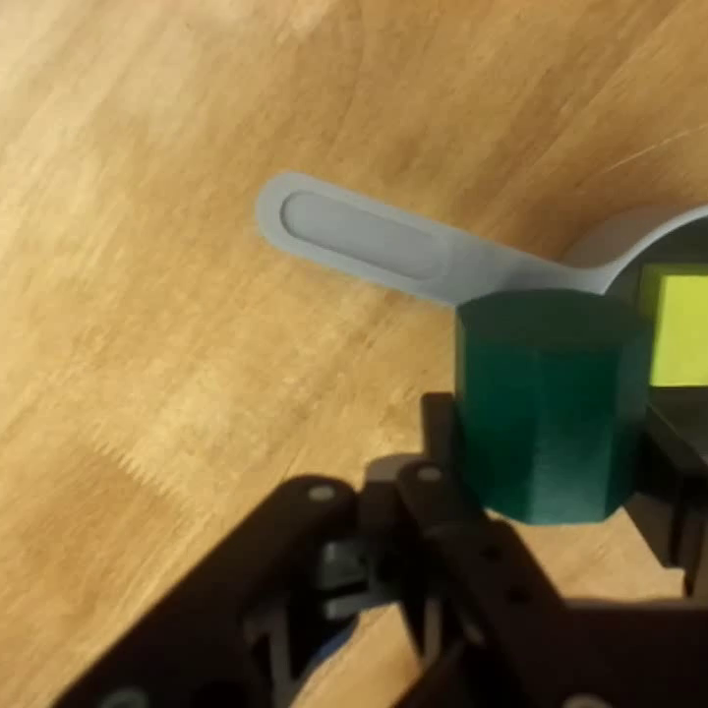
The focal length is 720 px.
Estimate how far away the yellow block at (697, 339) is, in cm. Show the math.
Physical size ≈ 3.4 cm
Edges: (697, 264), (697, 386)
Apparent size = 386 - 264 = 122 px
Depth = focal length · physical size / apparent size = 720 · 3.4 / 122 = 20.1 cm
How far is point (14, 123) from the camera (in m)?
0.21
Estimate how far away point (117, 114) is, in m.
0.21
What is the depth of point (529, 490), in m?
0.14
